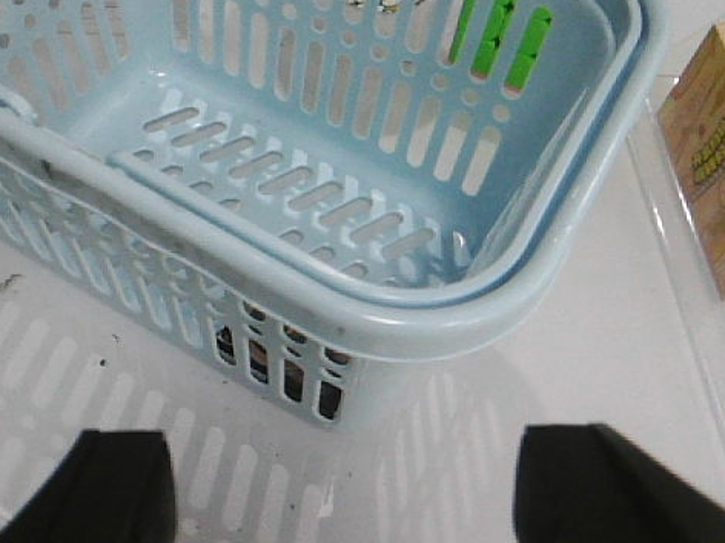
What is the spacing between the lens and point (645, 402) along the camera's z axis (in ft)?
1.419

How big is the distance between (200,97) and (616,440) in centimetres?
44.4

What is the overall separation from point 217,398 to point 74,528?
31.6cm

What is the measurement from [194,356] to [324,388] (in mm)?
90

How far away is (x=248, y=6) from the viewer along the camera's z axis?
441mm

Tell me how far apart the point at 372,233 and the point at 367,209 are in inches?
0.73

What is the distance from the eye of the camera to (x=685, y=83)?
1.678 ft

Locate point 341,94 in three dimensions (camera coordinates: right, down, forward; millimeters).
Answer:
(-13, -109, 465)

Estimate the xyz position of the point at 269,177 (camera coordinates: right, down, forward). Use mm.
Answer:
(-58, -59, 472)

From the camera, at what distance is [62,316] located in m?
0.410

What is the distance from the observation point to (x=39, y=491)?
0.094 m

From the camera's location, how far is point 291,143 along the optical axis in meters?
0.487

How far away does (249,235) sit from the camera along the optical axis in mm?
228

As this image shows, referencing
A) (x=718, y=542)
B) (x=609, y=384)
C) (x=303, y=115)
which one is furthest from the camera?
(x=303, y=115)

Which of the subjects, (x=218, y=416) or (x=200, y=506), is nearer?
(x=200, y=506)

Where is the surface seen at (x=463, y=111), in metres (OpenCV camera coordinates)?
(0.060, -0.096, 0.457)

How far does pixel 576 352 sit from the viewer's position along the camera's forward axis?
444mm

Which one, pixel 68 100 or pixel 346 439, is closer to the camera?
pixel 346 439

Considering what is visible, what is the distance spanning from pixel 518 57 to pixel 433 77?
0.155 feet

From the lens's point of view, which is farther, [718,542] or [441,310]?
[441,310]

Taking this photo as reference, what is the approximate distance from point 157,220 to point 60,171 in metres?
0.038

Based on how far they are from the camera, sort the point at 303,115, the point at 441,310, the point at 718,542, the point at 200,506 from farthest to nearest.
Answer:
the point at 303,115 > the point at 200,506 > the point at 441,310 > the point at 718,542

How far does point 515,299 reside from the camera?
0.763ft
